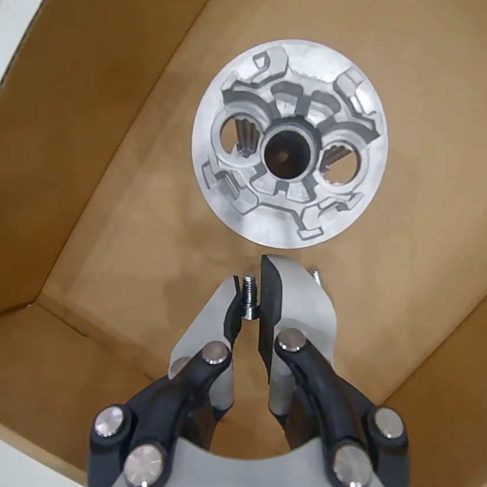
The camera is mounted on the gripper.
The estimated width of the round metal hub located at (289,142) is 5.8 centimetres.
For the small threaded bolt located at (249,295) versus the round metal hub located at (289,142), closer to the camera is the round metal hub.
